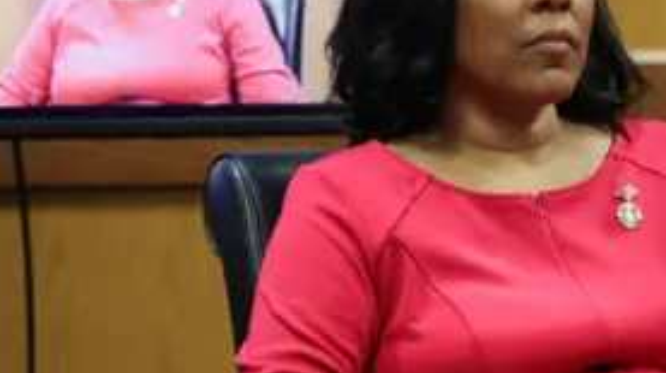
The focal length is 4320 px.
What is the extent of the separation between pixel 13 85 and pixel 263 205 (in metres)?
1.07

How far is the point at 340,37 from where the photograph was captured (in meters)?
4.40

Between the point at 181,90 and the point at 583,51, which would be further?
the point at 181,90

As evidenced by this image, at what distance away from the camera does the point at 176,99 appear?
5243 millimetres

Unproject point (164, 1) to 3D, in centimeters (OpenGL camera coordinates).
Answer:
(-20, 23, -526)

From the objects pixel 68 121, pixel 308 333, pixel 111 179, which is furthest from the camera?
pixel 111 179

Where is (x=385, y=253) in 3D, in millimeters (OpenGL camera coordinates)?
(48, -62, -3945)

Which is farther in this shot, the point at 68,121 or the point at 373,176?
the point at 68,121

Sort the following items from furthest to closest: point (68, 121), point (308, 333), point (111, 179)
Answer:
point (111, 179), point (68, 121), point (308, 333)

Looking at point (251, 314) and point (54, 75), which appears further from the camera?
point (54, 75)

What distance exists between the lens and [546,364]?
3895mm

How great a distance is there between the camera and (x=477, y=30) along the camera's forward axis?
4189 mm

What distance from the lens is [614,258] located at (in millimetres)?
4033

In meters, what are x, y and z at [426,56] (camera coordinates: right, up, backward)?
(0.09, 0.13, -4.22)

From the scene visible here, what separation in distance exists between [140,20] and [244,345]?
1344mm

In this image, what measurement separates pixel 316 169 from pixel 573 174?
284 mm

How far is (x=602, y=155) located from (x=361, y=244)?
16.1 inches

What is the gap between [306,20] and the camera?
5378 millimetres

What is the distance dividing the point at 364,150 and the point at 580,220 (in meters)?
0.22

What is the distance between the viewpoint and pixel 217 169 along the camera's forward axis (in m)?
4.23

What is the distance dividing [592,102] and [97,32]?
1.05 metres

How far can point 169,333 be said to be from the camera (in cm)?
607

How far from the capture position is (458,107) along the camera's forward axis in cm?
425
